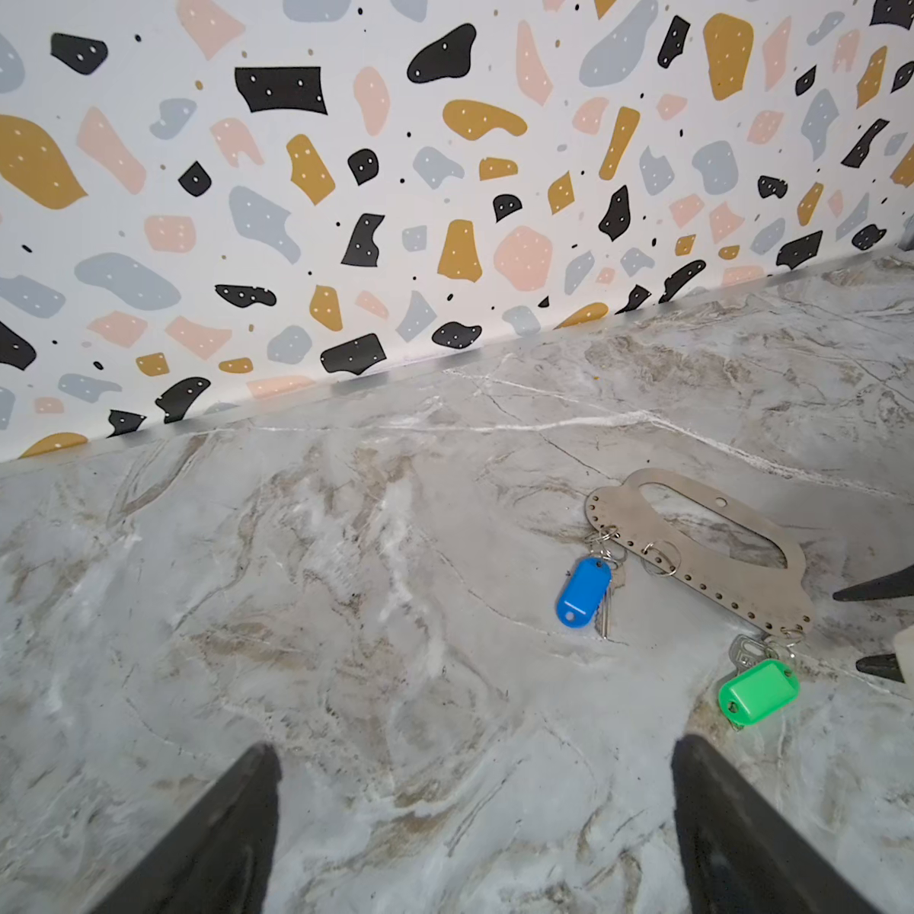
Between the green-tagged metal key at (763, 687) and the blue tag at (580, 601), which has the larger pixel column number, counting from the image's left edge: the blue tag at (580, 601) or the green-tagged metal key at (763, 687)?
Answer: the green-tagged metal key
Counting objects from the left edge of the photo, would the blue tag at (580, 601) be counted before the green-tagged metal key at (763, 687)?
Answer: yes
